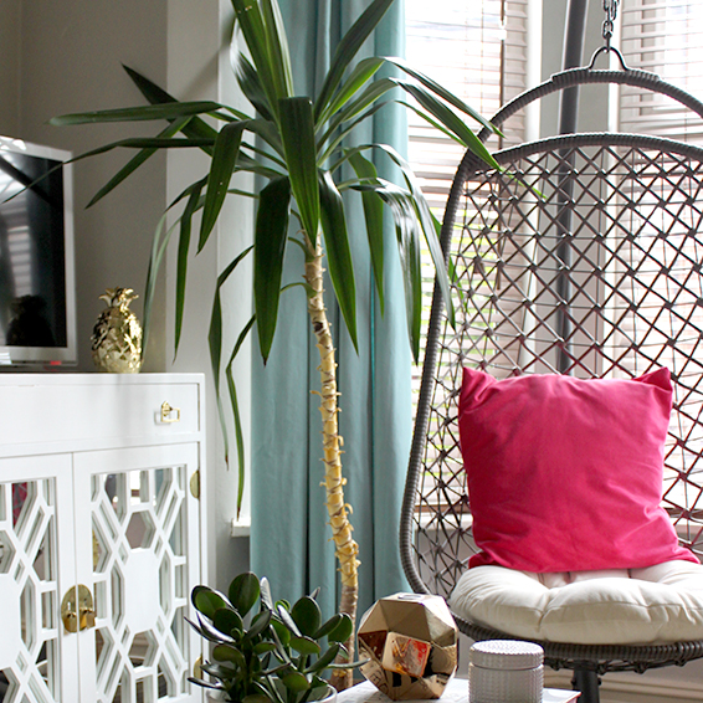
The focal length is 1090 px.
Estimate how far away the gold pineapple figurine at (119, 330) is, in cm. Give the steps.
Opposite edges: (116, 287), (116, 372)
Real size ≈ 18.2 cm
Apparent size = 372 − 287 = 85 px
Distance from the camera = focal length × real size / apparent size = 1090 × 18.2 / 85 = 233.4 cm
